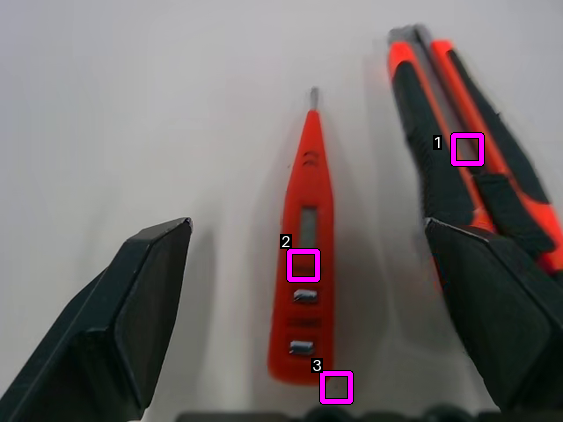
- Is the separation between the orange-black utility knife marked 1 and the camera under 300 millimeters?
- Yes.
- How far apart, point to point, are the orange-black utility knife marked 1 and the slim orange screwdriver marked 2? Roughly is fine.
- Looks like 79 millimeters.
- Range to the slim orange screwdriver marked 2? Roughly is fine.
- 99 millimeters.
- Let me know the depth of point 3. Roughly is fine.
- Maybe 92 millimeters.
